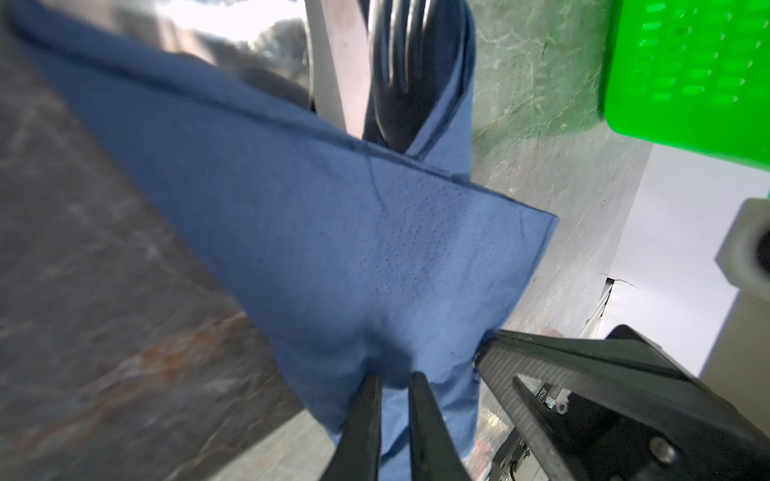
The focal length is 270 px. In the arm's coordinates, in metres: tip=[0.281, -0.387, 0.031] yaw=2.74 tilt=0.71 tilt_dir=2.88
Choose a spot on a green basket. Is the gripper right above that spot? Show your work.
Green basket: pixel (688, 85)
Spot straight below the gripper: (383, 389)
Error right in the image ~ 0.177 m
Error up in the image ~ 0.098 m
Image right, in the arm's axes = (cos(yaw), sin(yaw)) = (cos(2.74), sin(2.74)) = (-0.920, 0.391)
Image up, in the arm's axes = (-sin(yaw), cos(yaw)) = (-0.391, -0.920)
Move = error right * image right + error up * image up = 0.177 * (-0.920, 0.391) + 0.098 * (-0.391, -0.920) = (-0.201, -0.021) m
Target = tip + move = (0.281, -0.387) + (-0.201, -0.021) = (0.080, -0.408) m
Distance to move = sqrt((-0.201)**2 + (-0.021)**2) = 0.202 m
Lined up (within 0.02 m)? 0.202 >= 0.02, so no
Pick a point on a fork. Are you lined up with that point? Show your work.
Fork: pixel (413, 27)
Spot straight below the gripper: (383, 389)
Error right in the image ~ 0.018 m
Error up in the image ~ 0.104 m
Image right, in the arm's axes = (cos(yaw), sin(yaw)) = (cos(2.74), sin(2.74)) = (-0.920, 0.391)
Image up, in the arm's axes = (-sin(yaw), cos(yaw)) = (-0.391, -0.920)
Move = error right * image right + error up * image up = 0.018 * (-0.920, 0.391) + 0.104 * (-0.391, -0.920) = (-0.057, -0.089) m
Target = tip + move = (0.281, -0.387) + (-0.057, -0.089) = (0.224, -0.476) m
Distance to move = sqrt((-0.057)**2 + (-0.089)**2) = 0.106 m
Lined up (within 0.02 m)? 0.106 >= 0.02, so no
